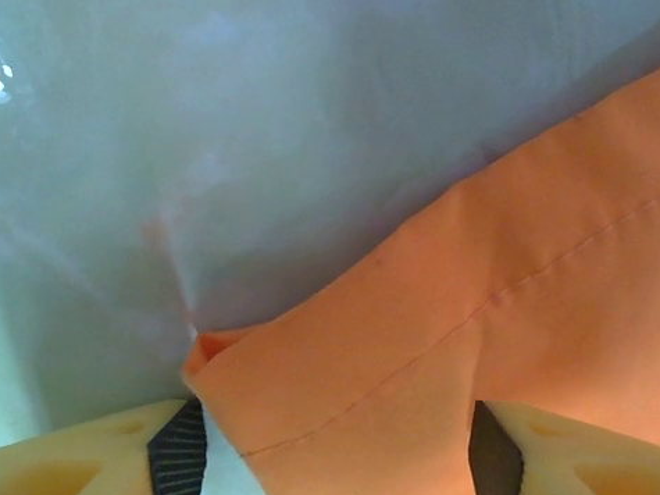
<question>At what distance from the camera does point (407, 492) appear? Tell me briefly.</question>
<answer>Relative to the camera, point (407, 492) sits at a depth of 104 millimetres.</answer>
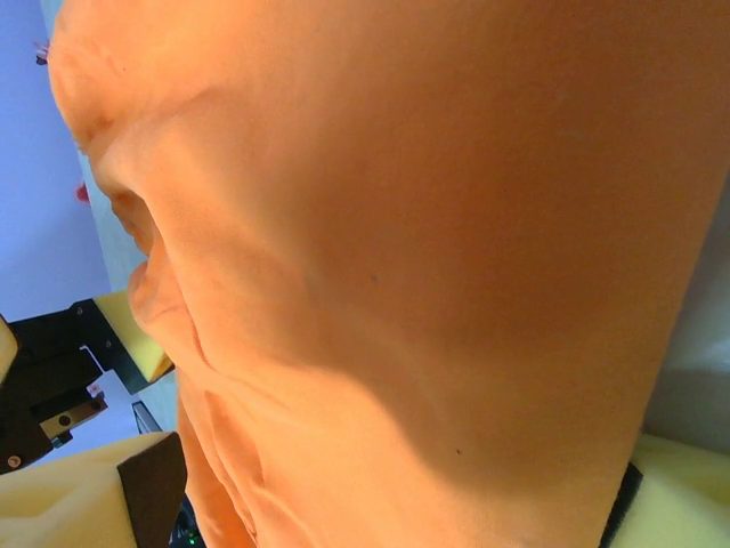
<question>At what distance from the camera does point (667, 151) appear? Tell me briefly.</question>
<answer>Relative to the camera, point (667, 151) sits at a depth of 60 millimetres.</answer>
